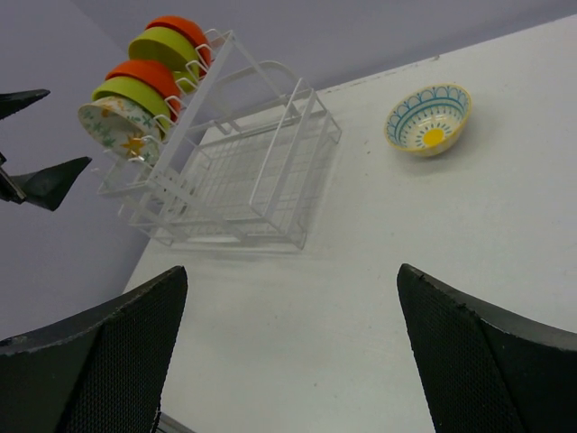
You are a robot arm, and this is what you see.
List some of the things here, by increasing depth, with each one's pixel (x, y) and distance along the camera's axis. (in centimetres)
1. green bowl: [132, 88], 46.9 cm
2. white floral bowl: [119, 124], 47.7 cm
3. orange bowl: [154, 74], 49.2 cm
4. green bowl: [165, 45], 50.4 cm
5. orange bowl: [188, 29], 53.0 cm
6. blue patterned bowl: [430, 120], 54.2 cm
7. white dish rack: [245, 159], 81.2 cm

